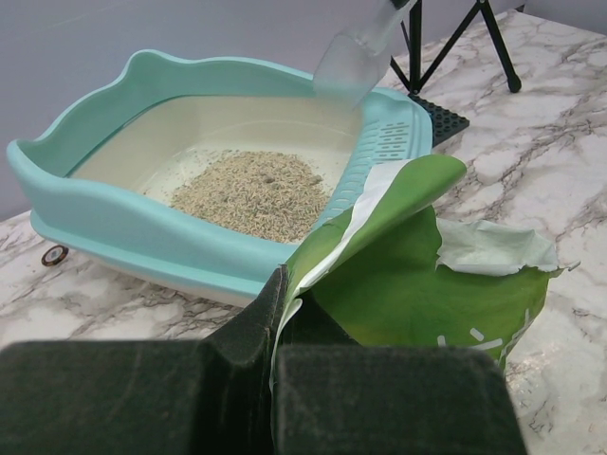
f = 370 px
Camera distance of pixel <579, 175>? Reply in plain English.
The depth of pixel <579, 175> is 457 mm.
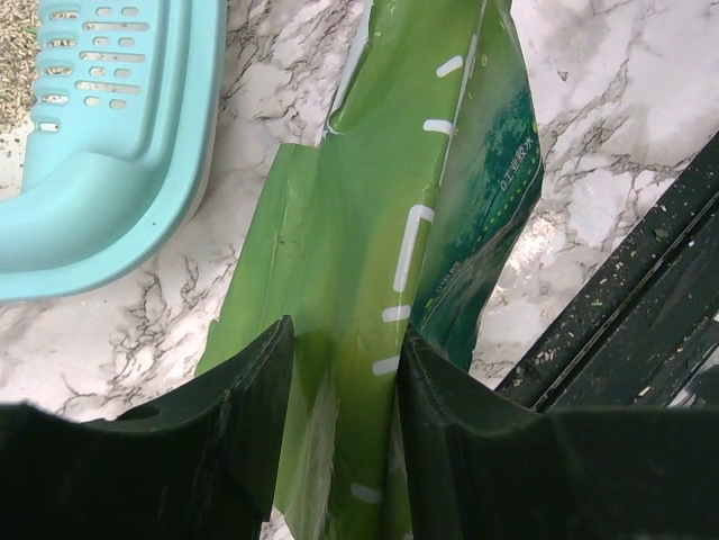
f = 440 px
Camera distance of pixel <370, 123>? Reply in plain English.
The depth of pixel <370, 123> is 130 mm.
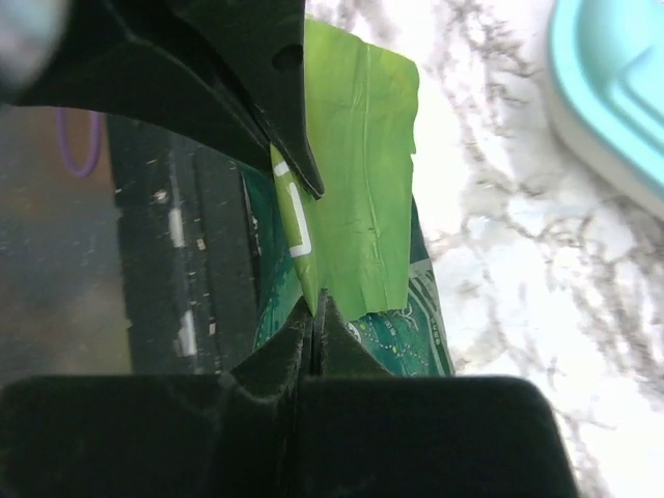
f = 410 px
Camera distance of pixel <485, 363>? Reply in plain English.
The depth of pixel <485, 363> is 324 mm.
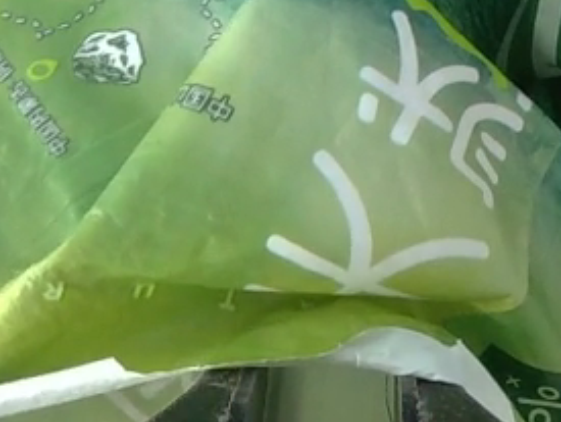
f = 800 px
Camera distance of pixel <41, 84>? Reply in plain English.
The depth of pixel <41, 84> is 170 mm.
